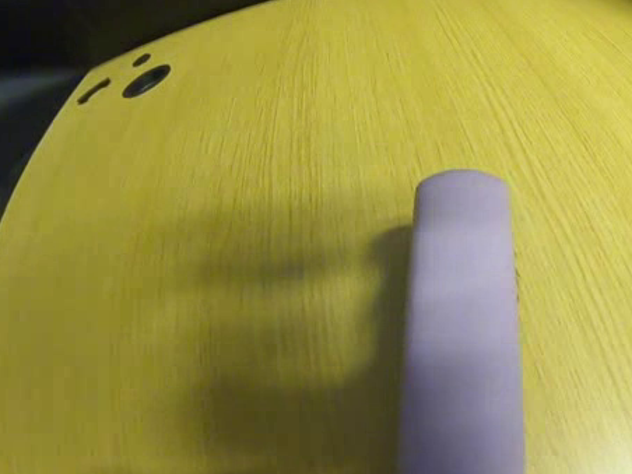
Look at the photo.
Let me know the depth of the small lavender broom at (463, 344). Round it. Tell me briefly.
12 centimeters.

Let me know the depth of the spot at pixel (418, 267). Round it. Tell me briefly.
14 centimeters.

Let me know the depth of the yellow desktop at (232, 344). Round it. Tell me briefly.
21 centimeters.

Let me know the depth of the spot at pixel (113, 372). Round it. Tell me briefly.
22 centimeters.

Let me know the depth of the spot at pixel (207, 401). Round it. Tell me briefly.
19 centimeters.

Let me know the depth of the spot at pixel (596, 232). Round it. Tell me briefly.
18 centimeters.

What is the true 3D distance from the small lavender broom at (463, 344) to the spot at pixel (113, 372)? Round it. Answer in a sentence.
It comes to 19 centimeters.

